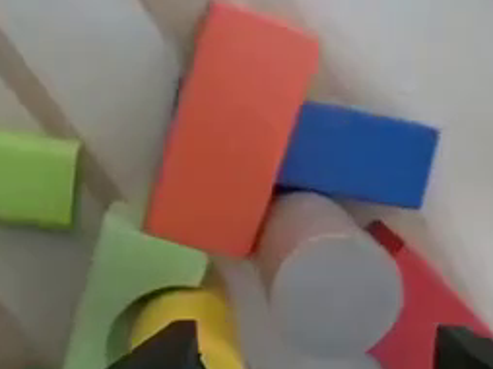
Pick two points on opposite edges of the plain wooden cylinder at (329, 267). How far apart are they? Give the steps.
Real size ≈ 2.8 cm
Endpoints: (276, 321), (364, 233)
Size in the image = √((364 − 276)² + (321 − 233)²) = 124 px
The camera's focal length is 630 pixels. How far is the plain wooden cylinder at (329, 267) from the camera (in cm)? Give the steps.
Depth = focal length × real size / size in the image = 630 × 2.8 / 124 = 14.2 cm
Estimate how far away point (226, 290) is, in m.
0.20
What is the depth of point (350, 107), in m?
0.19
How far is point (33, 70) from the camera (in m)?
0.18
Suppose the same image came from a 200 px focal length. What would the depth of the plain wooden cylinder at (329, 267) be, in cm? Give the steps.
Depth = focal length × real size / size in the image = 200 × 2.8 / 124 = 4.5 cm
